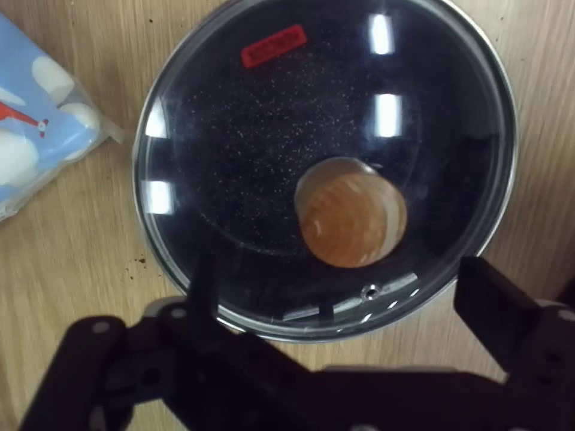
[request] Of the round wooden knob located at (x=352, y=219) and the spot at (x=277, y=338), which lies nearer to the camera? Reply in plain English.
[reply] Between the round wooden knob located at (x=352, y=219) and the spot at (x=277, y=338), the one that comes first in depth is the round wooden knob located at (x=352, y=219).
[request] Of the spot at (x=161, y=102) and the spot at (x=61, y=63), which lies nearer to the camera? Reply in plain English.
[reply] Between the spot at (x=161, y=102) and the spot at (x=61, y=63), the one that comes first in depth is the spot at (x=161, y=102).
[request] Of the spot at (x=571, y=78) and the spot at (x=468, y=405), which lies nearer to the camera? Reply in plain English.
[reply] Between the spot at (x=571, y=78) and the spot at (x=468, y=405), the one that comes first in depth is the spot at (x=468, y=405).
